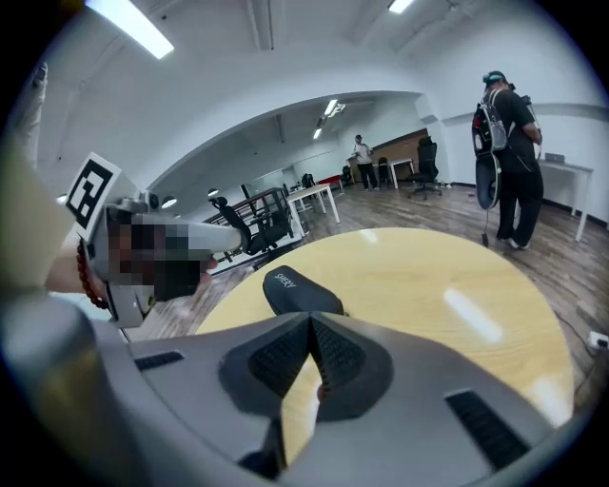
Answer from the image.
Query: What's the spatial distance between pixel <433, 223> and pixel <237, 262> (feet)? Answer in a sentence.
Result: The Euclidean distance from pixel <433, 223> to pixel <237, 262> measures 10.3 feet.
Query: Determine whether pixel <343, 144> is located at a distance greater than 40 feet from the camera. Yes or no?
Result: no
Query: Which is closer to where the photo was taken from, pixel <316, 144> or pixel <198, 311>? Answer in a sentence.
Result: Measured from the camera, the closer of pixel <316, 144> and pixel <198, 311> is pixel <198, 311>.
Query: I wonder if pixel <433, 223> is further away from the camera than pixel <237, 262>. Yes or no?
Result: no
